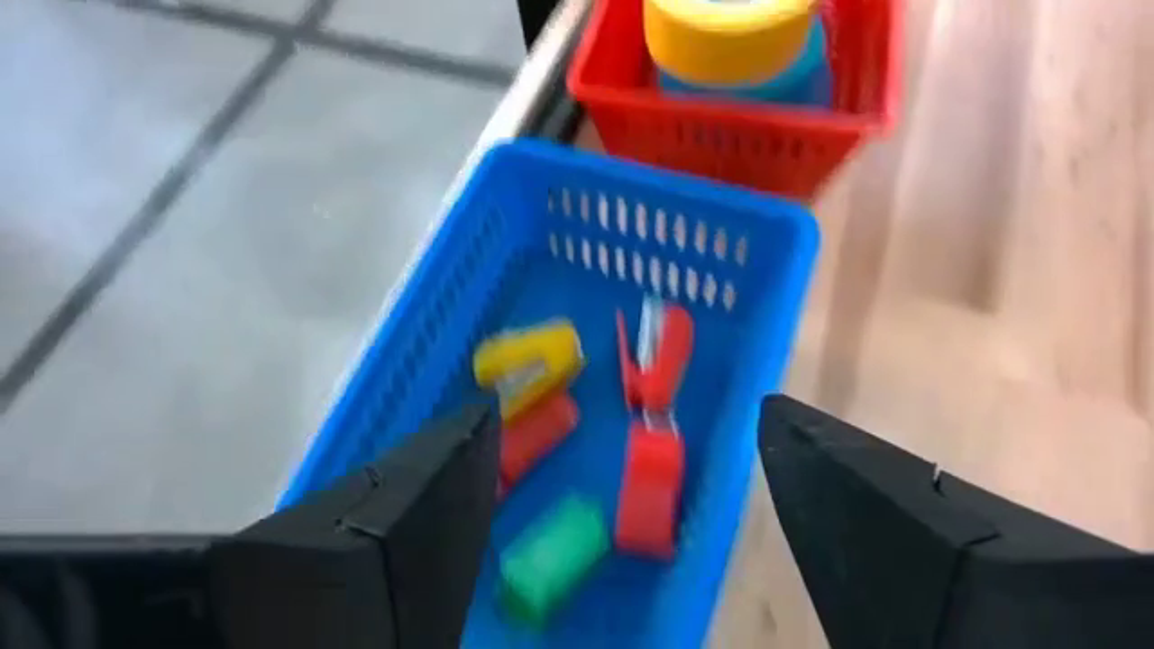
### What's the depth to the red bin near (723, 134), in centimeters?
About 20.7 cm.

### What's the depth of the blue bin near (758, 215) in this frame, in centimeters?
About 17.4 cm.

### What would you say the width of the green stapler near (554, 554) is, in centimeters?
About 2.2 cm.

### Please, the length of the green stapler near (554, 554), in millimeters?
About 41 mm.

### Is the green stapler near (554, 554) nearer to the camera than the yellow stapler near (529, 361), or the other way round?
The green stapler.

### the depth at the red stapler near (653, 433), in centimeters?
About 17.9 cm.

